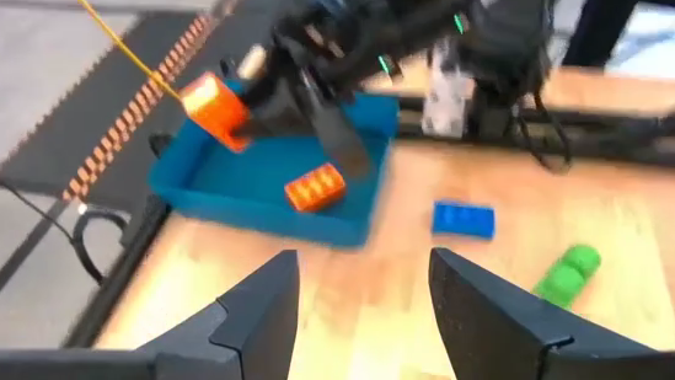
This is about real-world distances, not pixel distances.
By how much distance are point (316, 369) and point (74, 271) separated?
1.519 metres

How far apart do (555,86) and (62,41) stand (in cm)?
295.1

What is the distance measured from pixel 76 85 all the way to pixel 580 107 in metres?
2.503

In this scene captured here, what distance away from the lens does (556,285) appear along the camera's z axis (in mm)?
363

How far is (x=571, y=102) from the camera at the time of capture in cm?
53.1

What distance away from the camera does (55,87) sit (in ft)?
7.220

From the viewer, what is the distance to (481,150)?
50.1cm

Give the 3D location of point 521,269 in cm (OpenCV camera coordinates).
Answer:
(18.4, 8.0, 39.9)

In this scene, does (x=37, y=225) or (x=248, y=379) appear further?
(x=37, y=225)

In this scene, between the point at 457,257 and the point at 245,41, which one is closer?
the point at 457,257

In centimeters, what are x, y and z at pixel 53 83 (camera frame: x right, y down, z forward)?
(-162.1, -61.1, 222.8)

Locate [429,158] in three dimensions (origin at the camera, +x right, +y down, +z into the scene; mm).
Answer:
(114, -39, 501)

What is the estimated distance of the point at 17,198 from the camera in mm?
1748

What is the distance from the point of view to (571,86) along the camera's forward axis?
1.814 feet

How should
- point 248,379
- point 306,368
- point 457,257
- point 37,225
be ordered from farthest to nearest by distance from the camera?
point 37,225 > point 306,368 > point 457,257 > point 248,379

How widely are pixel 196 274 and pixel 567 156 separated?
44.8 centimetres

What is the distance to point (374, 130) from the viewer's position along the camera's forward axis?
1.663ft

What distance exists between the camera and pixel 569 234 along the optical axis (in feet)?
1.377

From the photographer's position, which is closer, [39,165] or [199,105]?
[199,105]

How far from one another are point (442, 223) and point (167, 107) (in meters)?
1.975

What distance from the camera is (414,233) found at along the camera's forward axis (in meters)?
0.437

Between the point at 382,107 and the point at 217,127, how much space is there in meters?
0.226

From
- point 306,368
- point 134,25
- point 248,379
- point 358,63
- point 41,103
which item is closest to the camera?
point 248,379
